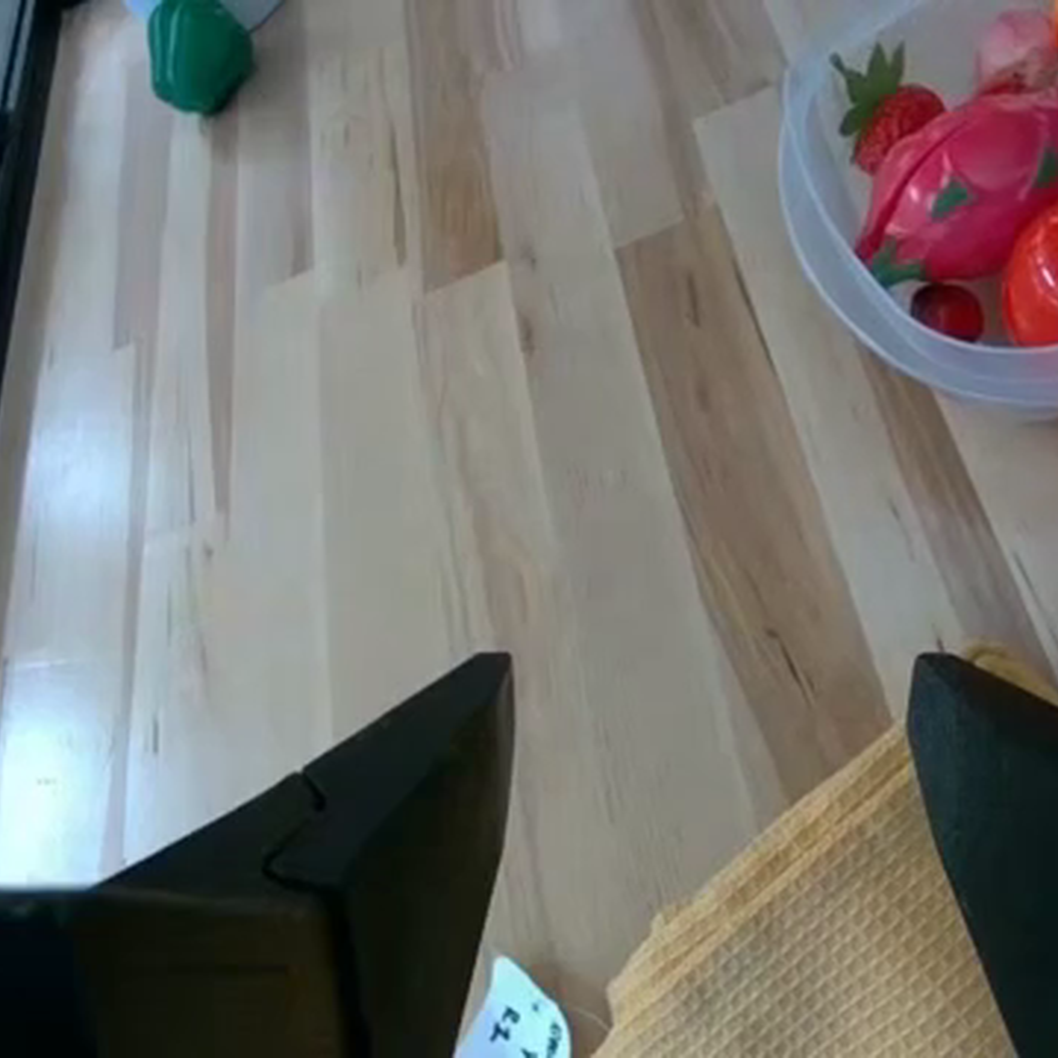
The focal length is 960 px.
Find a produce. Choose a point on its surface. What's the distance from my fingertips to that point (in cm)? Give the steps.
Where the fingertips would meet: pixel (733, 705), depth ~ 11.0 cm
Produce: pixel (997, 171), depth ~ 27.4 cm
Forward = object depth - fingertip depth = 27.4 - 11.0 = 16.4 cm
Right of the fingertips ~ 9.2 cm
Down from the fingertips ~ -12.5 cm
Total distance = sqrt(forward**2 + right**2 + down**2) = sqrt(16.4**2 + 9.2**2 + (-12.5)**2) = 22.6 cm
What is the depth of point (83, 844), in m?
0.343
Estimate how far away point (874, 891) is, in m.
0.210
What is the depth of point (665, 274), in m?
0.362
